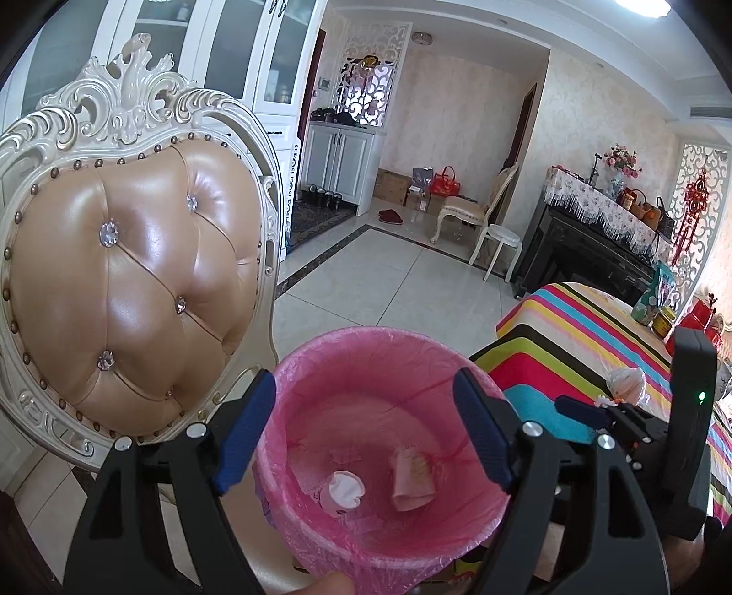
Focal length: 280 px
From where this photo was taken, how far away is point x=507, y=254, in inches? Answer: 96.9 in
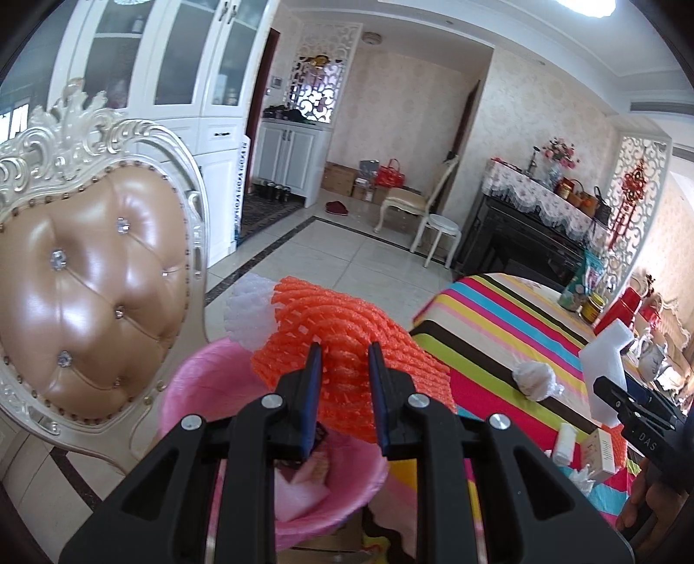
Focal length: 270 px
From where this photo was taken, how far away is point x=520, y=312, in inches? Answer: 24.8 in
